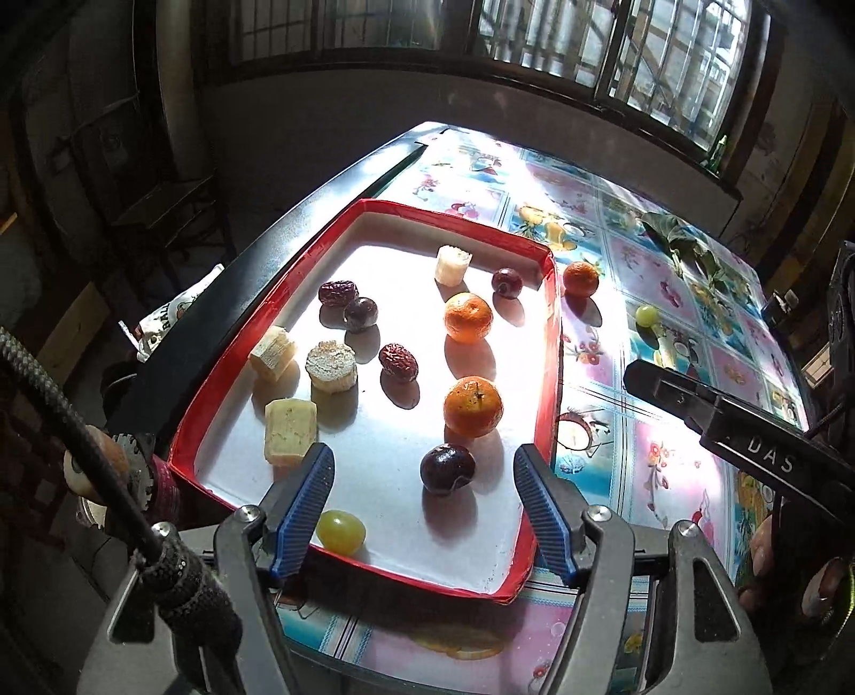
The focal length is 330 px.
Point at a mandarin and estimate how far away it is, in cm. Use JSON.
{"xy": [473, 409], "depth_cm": 18.2}
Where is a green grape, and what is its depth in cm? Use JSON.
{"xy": [340, 532], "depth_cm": 14.6}
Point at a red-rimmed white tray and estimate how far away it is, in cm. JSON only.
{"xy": [467, 541], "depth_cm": 16.5}
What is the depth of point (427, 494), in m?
0.179
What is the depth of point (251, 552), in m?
0.062
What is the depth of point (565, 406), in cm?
22.7
